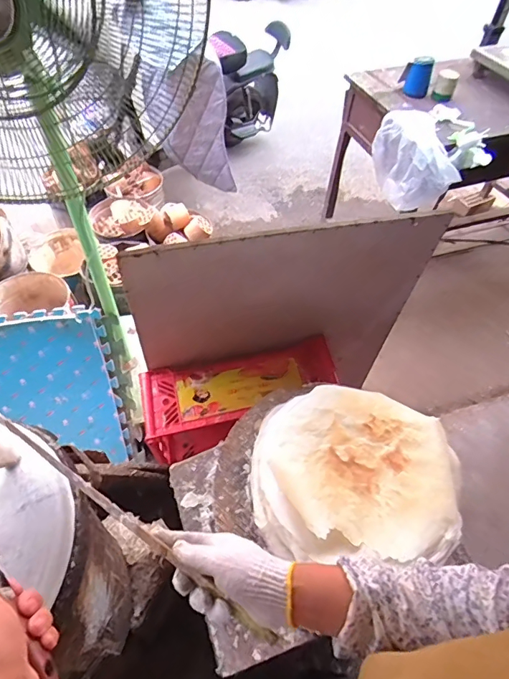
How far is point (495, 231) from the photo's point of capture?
8.248 ft

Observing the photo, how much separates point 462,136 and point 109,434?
1.428 meters

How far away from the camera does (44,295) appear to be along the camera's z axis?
1653 mm

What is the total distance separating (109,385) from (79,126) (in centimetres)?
121.7

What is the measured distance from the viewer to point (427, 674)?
0.947 ft

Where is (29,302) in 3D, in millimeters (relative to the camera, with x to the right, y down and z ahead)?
(-848, -140, 1657)

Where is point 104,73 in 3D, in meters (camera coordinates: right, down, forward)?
(-0.597, -1.057, 1.748)

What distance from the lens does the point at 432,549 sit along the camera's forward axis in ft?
2.424

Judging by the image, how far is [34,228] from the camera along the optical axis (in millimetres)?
2295

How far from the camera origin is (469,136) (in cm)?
135.2

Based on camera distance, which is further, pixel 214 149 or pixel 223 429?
pixel 214 149

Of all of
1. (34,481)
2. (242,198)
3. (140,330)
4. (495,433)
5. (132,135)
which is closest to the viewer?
(34,481)

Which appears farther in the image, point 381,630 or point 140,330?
point 140,330

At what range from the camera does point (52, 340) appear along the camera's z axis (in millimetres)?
1244

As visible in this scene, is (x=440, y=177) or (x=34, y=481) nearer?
(x=34, y=481)

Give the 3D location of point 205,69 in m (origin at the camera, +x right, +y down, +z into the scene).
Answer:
(-0.185, -1.017, 1.657)

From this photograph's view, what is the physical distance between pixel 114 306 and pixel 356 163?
1.823m

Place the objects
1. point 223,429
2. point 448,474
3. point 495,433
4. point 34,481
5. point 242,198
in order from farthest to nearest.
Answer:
point 242,198 → point 495,433 → point 223,429 → point 448,474 → point 34,481

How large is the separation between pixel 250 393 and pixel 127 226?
1.091 metres

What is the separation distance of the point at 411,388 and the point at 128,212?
4.684 ft

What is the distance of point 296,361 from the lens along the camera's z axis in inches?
47.62

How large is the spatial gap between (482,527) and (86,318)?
4.477 ft

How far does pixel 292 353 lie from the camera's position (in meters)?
1.214
